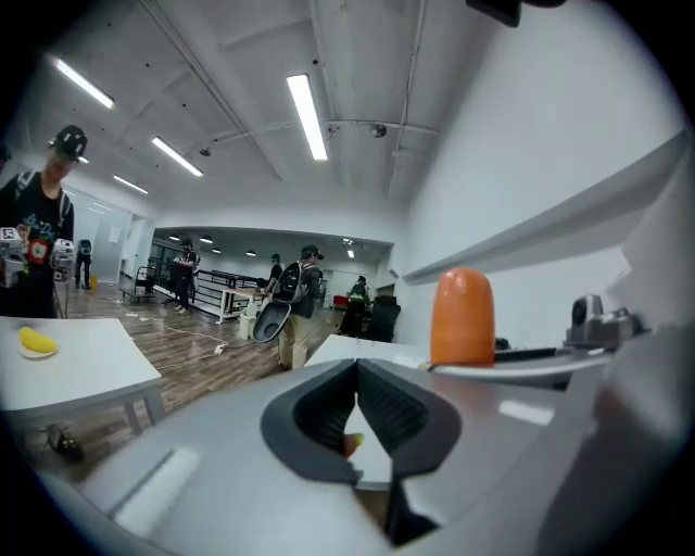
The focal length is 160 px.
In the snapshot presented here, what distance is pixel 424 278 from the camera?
2.14 m

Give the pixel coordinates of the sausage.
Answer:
(464,315)

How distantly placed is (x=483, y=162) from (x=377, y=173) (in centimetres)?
220.2

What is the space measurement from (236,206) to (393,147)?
339.3 centimetres

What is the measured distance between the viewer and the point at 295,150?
2355mm

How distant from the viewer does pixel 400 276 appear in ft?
9.42

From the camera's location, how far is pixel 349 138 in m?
1.97

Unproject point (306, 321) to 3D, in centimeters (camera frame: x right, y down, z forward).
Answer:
(-45.7, 48.0, 169.2)

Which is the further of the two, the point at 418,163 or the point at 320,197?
the point at 320,197

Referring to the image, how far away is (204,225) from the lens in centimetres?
306.7

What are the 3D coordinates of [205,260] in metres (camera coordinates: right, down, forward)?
(-4.904, -0.586, 4.550)

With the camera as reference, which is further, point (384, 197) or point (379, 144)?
point (384, 197)

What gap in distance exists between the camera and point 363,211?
121.12 inches

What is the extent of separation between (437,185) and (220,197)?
4446mm

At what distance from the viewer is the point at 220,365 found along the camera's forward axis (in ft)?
4.56

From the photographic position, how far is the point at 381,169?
259.4 cm

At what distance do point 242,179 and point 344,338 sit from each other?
13.843ft

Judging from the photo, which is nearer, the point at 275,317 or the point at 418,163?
the point at 275,317
